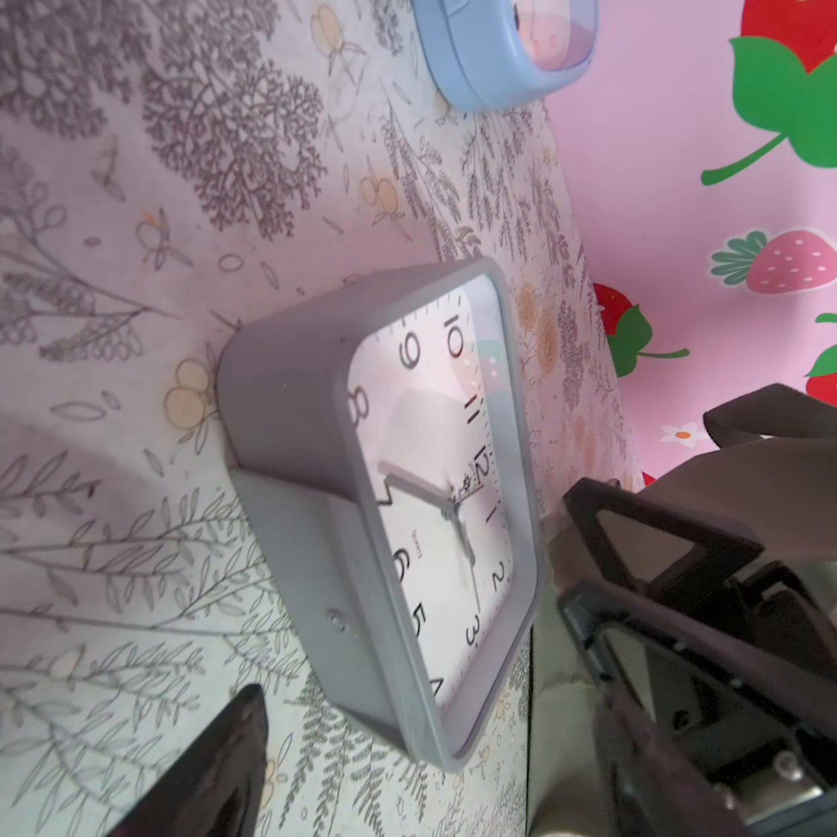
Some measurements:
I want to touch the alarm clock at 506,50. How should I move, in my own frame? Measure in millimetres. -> 26 mm right, then 128 mm up, then 151 mm forward.
